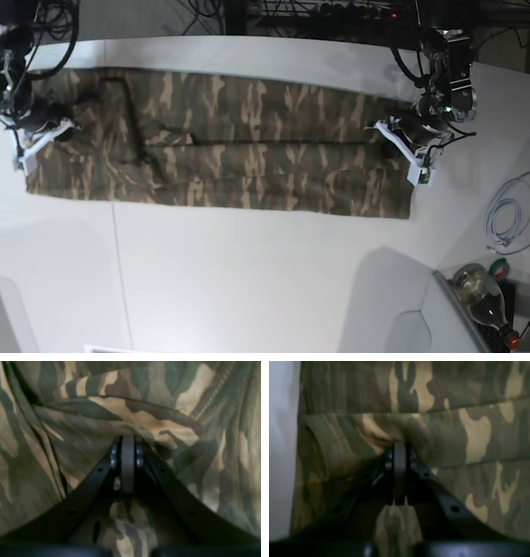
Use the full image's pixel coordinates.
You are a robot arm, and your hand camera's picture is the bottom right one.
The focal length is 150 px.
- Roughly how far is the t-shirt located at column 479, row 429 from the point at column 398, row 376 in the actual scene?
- The real-world distance between the t-shirt located at column 479, row 429 and the point at column 398, row 376 is approximately 8.0 cm.
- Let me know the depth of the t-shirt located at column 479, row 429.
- The distance between the lens and the t-shirt located at column 479, row 429 is 12.6 cm.
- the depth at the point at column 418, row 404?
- The scene depth at the point at column 418, row 404 is 12.4 cm.
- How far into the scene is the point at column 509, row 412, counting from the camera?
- The point at column 509, row 412 appears at a camera distance of 13.1 cm.
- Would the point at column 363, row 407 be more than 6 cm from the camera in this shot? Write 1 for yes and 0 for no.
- 1
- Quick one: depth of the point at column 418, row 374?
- From where the picture was taken, the point at column 418, row 374 is about 12.3 cm away.
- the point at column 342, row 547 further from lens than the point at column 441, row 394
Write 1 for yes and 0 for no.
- 0
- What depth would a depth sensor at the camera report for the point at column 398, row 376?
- The depth of the point at column 398, row 376 is 12.0 cm.
